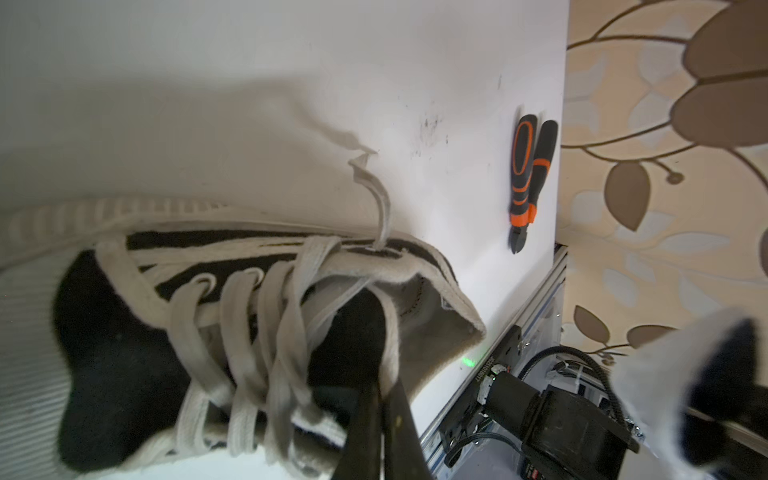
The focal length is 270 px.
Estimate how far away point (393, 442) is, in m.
0.066
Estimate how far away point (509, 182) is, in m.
0.314
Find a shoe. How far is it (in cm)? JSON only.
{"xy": [145, 287], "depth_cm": 8.5}
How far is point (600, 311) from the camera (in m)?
0.542
